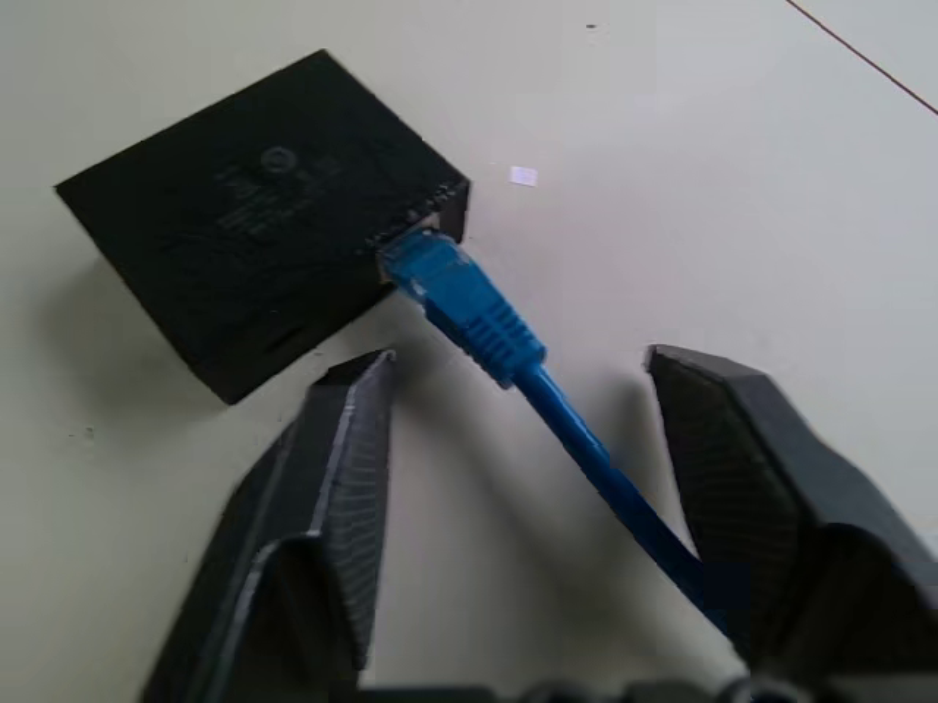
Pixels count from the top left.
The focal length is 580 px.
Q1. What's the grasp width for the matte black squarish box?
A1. 58 mm

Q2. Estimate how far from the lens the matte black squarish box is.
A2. 100 mm

